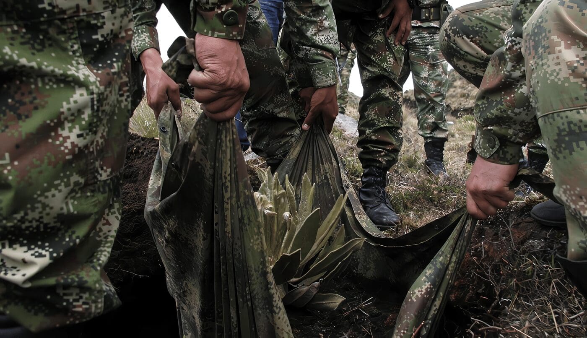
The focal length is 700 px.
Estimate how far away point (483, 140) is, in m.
2.223
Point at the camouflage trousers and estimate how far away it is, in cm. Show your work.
Location: (374, 83)
Opposite edges: (362, 2), (386, 170)
Size in the image = √((386 − 362)² + (170 − 2)²) = 170 px
Physical size ≈ 75.5 cm
Depth = focal length × physical size ÷ size in the image = 700 × 75.5 ÷ 170 = 310.9 cm
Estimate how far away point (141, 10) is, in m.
2.781
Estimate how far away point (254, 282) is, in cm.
204.1
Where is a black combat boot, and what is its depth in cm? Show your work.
Location: (377, 198)
Opposite edges: (367, 167), (386, 229)
Size in the image = √((386 − 367)² + (229 − 167)²) = 65 px
Physical size ≈ 28.8 cm
Depth = focal length × physical size ÷ size in the image = 700 × 28.8 ÷ 65 = 310.2 cm
